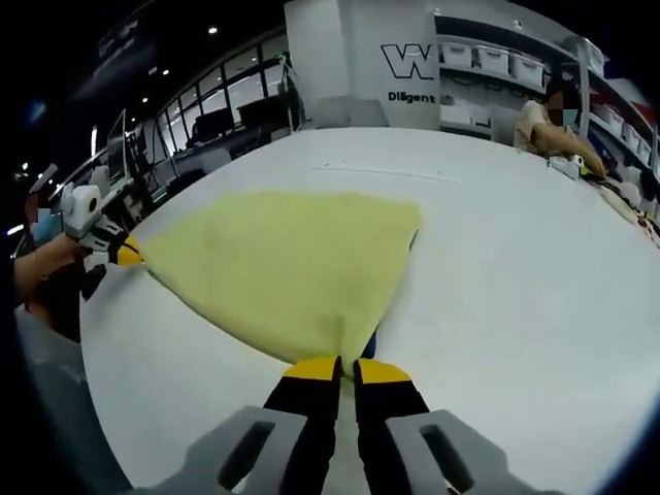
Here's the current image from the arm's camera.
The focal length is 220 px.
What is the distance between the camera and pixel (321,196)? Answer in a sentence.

I'd say 295 millimeters.

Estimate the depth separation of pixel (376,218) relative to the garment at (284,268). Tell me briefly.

43 millimeters, approximately.

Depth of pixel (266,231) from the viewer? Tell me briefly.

Roughly 246 millimeters.

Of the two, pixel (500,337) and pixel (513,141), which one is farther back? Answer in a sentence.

Pixel (513,141) is further away.

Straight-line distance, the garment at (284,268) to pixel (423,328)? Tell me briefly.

Close to 129 millimeters.

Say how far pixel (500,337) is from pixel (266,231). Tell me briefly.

About 258 millimeters, straight-line.

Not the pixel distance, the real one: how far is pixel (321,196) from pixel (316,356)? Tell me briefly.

About 224 millimeters apart.

